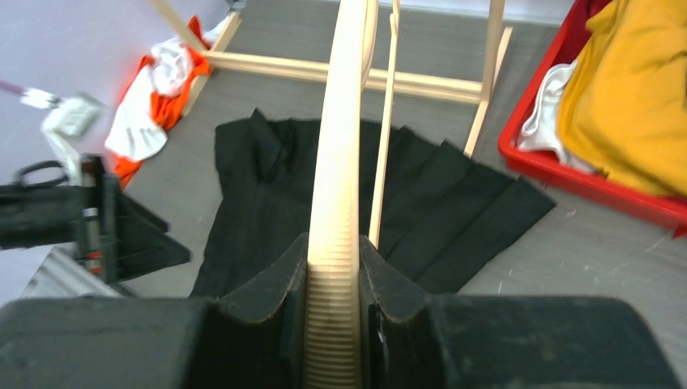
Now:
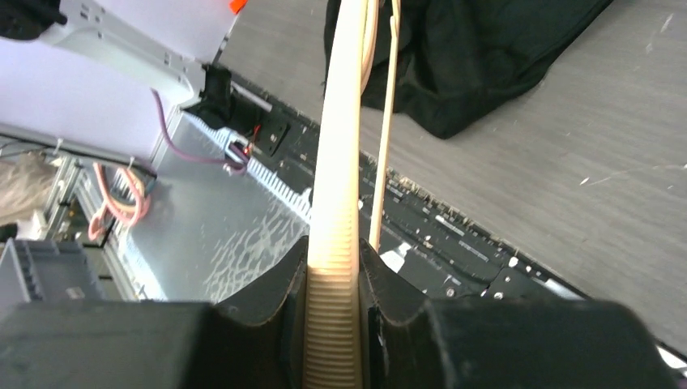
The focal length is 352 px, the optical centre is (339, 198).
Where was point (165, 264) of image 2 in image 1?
out of view
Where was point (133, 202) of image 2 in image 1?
out of view
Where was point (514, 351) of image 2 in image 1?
on the gripper
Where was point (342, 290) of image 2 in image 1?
moved
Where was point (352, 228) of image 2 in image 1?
moved
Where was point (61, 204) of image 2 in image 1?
out of view
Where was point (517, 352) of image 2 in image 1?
on the gripper
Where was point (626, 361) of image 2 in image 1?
on the gripper
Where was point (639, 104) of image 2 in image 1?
hidden
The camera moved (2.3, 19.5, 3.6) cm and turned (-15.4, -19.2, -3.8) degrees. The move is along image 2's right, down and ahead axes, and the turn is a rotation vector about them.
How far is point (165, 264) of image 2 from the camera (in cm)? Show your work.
In image 1: out of view, so can't triangulate
Depth by eye ≈ 77.6 cm
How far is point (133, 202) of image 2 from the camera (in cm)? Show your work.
In image 1: out of view, so can't triangulate
Depth by eye ≈ 88.0 cm
